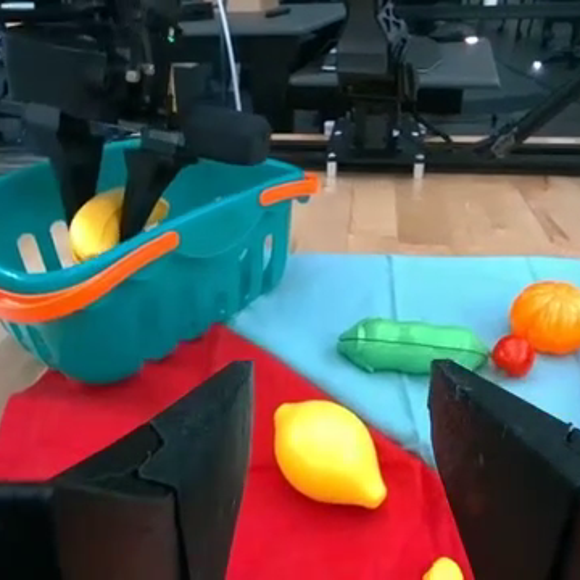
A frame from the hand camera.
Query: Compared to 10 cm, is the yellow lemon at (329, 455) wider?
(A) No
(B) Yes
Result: A
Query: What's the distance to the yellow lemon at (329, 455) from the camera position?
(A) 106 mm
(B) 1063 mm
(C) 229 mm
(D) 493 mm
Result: C
